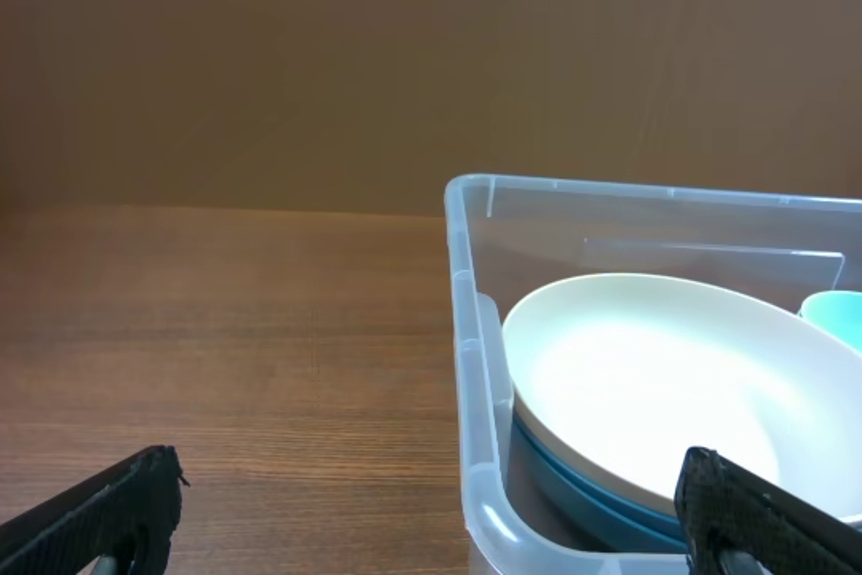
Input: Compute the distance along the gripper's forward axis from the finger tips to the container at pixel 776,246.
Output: 27.2 cm.
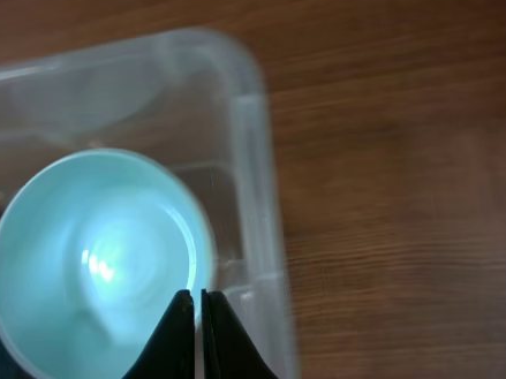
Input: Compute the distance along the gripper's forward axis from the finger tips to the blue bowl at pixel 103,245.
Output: 12.1 cm.
